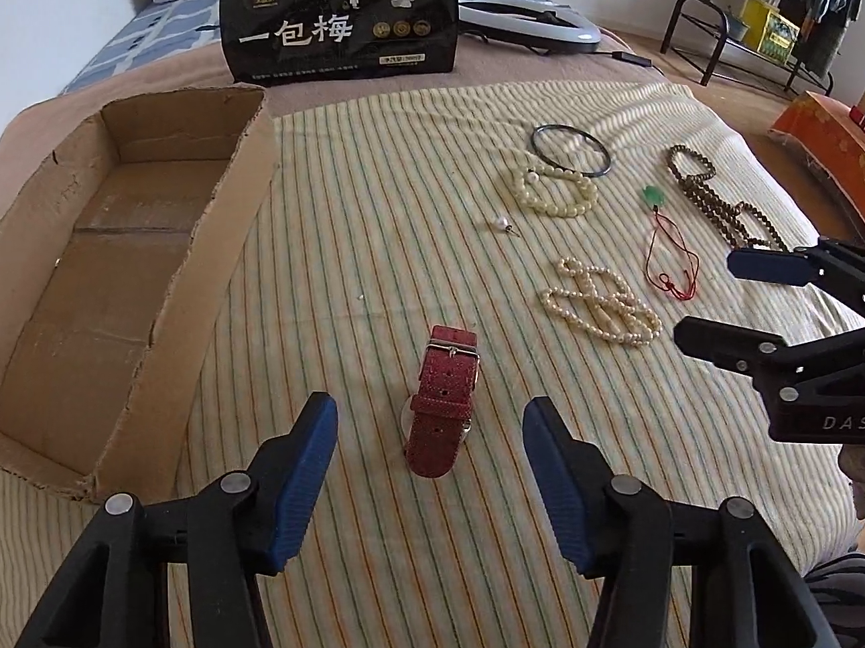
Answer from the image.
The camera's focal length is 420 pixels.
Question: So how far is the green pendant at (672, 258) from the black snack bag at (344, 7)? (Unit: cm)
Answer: 36.7 cm

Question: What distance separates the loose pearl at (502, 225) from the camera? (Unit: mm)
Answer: 254 mm

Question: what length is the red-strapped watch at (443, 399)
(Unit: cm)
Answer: 5.8 cm

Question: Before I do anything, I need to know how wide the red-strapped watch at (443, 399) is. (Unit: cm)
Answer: 2.1 cm

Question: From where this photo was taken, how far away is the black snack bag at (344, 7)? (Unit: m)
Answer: 0.325 m

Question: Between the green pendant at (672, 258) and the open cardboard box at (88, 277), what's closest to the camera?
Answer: the open cardboard box

